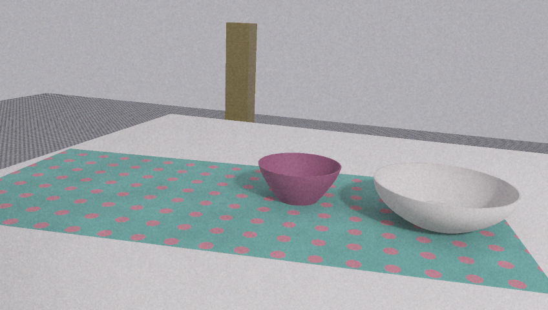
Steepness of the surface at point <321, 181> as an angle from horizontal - 68°
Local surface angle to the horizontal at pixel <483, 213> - 80°
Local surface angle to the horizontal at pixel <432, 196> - 34°
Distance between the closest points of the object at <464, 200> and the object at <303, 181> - 3 cm
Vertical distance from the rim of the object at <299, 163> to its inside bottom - 3 cm
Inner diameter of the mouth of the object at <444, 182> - 12 cm
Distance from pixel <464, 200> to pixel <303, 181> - 16 cm
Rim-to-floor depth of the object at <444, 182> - 3 cm
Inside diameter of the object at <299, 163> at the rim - 8 cm
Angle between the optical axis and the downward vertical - 74°
